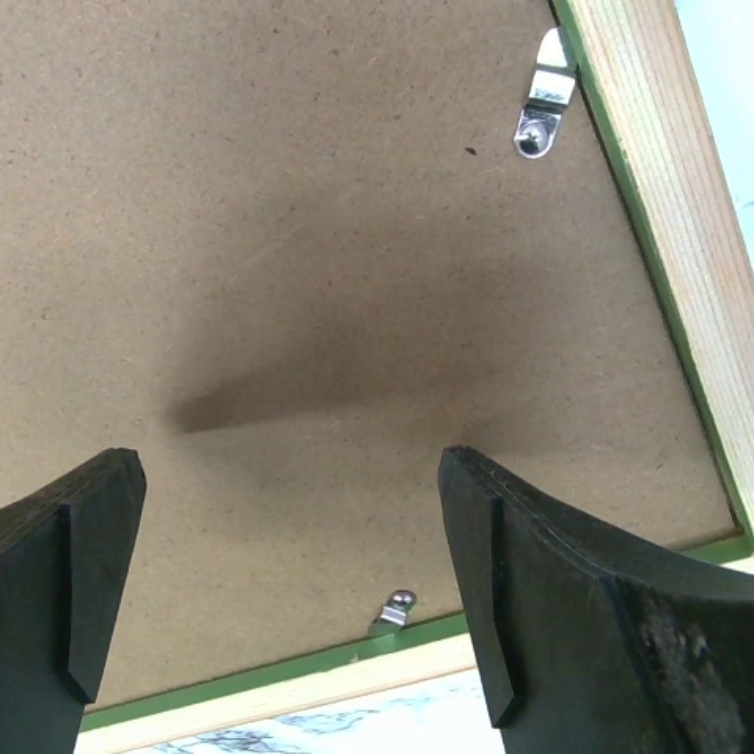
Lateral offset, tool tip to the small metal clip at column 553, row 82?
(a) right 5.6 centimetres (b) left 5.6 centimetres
a
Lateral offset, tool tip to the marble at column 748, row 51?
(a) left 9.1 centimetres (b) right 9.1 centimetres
b
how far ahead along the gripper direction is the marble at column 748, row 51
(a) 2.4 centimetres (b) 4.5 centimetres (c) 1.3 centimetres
b
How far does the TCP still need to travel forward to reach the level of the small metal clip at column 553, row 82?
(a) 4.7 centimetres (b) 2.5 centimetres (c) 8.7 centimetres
a
